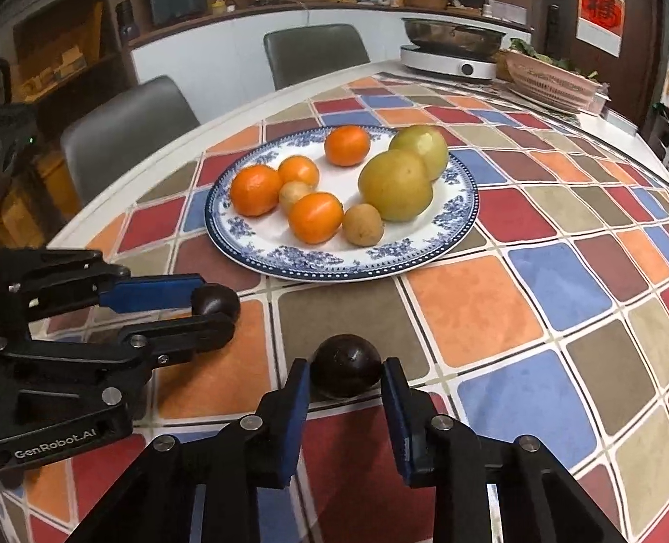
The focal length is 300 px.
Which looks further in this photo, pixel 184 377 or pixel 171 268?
pixel 171 268

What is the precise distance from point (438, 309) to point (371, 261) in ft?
0.150

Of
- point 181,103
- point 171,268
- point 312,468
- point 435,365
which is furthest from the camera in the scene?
point 181,103

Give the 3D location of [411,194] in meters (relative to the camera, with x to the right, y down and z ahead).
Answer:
(0.047, -0.048, 0.173)

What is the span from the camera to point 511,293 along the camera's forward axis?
0.512 ft

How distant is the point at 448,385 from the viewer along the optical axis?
12.6 centimetres

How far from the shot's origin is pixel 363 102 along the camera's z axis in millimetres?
404

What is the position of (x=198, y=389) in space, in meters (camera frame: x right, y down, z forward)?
(-0.071, 0.060, 0.134)

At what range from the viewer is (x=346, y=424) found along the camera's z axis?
119 millimetres

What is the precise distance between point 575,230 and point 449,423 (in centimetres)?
22.2

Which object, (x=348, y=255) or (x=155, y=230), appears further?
(x=155, y=230)

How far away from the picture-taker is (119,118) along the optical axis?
0.545m

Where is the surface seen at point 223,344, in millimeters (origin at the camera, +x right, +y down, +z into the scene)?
(-53, 34, 132)

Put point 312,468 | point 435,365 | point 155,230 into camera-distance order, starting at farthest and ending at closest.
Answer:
point 155,230 > point 435,365 > point 312,468

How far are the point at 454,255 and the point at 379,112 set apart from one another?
11.17 inches

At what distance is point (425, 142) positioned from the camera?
0.661ft

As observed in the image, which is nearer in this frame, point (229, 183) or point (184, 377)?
point (184, 377)

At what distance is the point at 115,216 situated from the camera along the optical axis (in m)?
0.263

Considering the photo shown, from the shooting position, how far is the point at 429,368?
0.436ft

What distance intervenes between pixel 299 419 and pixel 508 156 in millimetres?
328

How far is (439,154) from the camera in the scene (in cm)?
20.3

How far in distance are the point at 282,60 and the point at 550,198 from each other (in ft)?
2.490

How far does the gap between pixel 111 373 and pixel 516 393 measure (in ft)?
0.562
